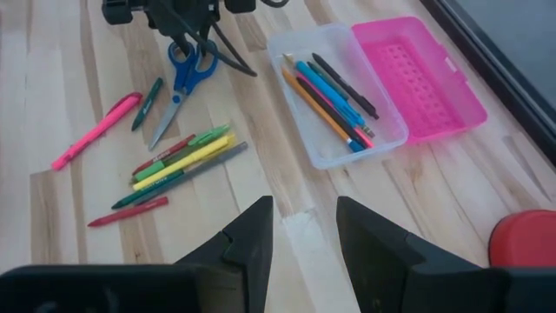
If the image were mirrored left to right before planning, on which side, right or left, would the blue-handled scissors located at (x=192, y=75) appear?
Answer:
Right
Sweeping the blue-handled scissors located at (x=192, y=75) closer to the black pen located at (x=360, y=99): fingers go on which side of the blue-handled scissors located at (x=192, y=75), left or right, in the camera view?
Answer:
Left
